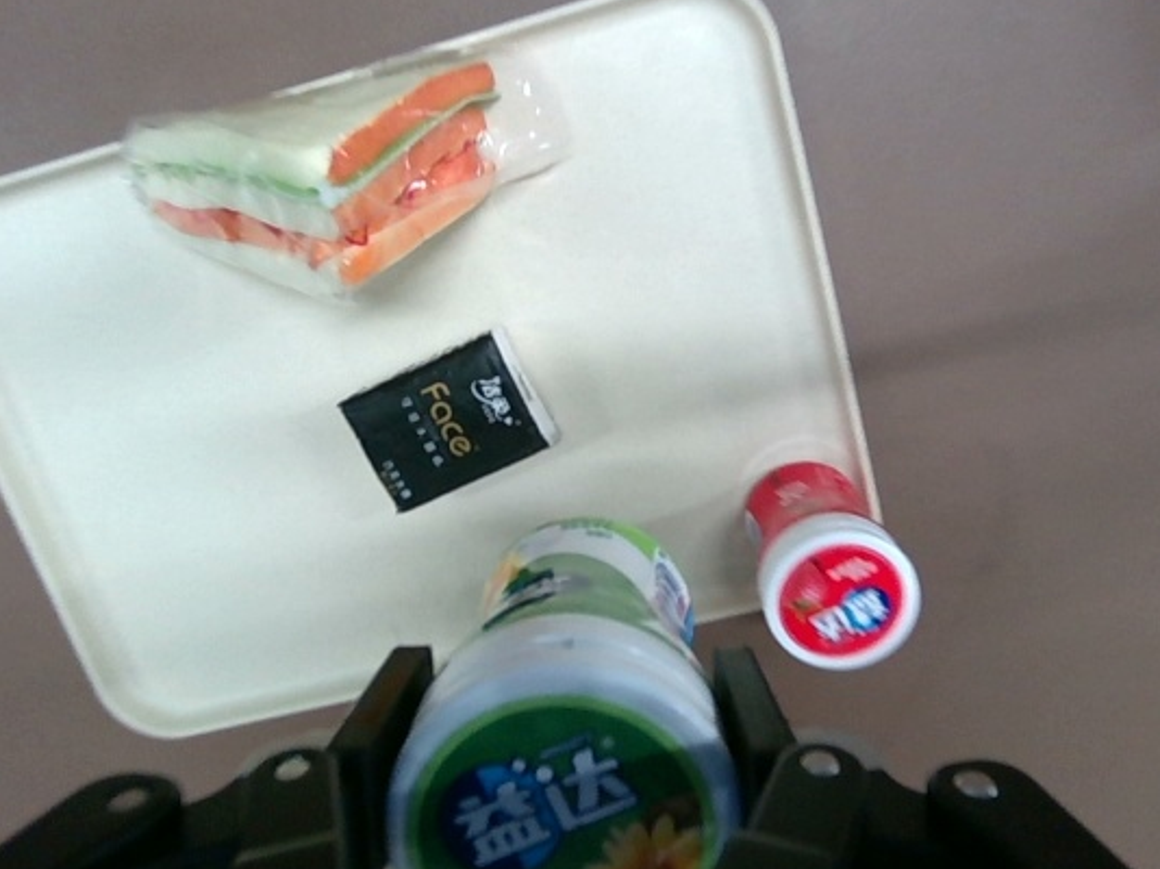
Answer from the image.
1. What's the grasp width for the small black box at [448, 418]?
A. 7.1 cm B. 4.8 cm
A
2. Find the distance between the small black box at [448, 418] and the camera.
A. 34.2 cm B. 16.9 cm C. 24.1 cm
A
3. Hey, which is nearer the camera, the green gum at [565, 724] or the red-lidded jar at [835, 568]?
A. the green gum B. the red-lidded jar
A
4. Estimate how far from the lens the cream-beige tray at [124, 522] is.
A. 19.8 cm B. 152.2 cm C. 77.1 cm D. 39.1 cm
D
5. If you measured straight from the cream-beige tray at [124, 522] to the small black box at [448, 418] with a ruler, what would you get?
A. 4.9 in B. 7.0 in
B
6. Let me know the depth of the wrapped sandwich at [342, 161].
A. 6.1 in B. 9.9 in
B
